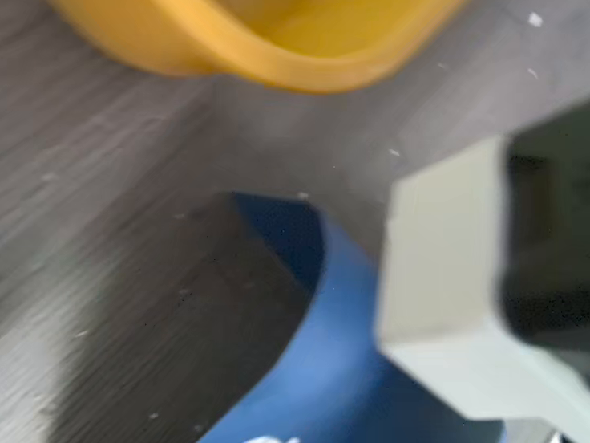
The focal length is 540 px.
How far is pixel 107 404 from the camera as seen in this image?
0.142 meters

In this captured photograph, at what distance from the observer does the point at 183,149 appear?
0.154m

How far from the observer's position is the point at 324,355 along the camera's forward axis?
0.401 feet

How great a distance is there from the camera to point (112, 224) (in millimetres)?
141

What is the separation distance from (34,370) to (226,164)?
0.077m

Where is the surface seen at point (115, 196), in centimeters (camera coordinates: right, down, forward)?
(-4.8, -0.6, 14.1)

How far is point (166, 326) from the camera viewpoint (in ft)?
0.502

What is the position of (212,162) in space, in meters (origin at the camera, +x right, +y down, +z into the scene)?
(-0.025, -0.016, 0.161)

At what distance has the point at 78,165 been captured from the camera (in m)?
0.134

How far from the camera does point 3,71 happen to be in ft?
0.401

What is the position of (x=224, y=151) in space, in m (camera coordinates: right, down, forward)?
(-0.022, -0.019, 0.164)

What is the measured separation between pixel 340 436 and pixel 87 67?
110 mm

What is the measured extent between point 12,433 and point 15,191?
5.6 centimetres

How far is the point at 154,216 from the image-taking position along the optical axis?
5.87 inches

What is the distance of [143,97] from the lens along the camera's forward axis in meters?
0.146
